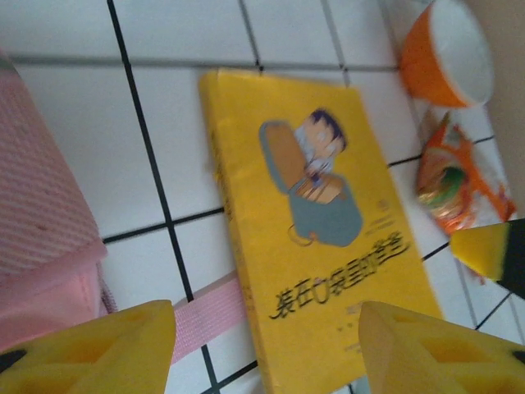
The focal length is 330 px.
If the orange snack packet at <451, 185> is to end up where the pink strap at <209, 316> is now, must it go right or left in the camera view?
left
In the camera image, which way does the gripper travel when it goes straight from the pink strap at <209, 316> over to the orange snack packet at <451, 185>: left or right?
right
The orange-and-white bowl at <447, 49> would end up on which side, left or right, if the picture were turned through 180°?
left
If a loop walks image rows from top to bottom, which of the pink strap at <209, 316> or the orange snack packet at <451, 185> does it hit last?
the pink strap
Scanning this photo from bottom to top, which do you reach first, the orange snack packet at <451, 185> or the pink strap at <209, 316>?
the pink strap
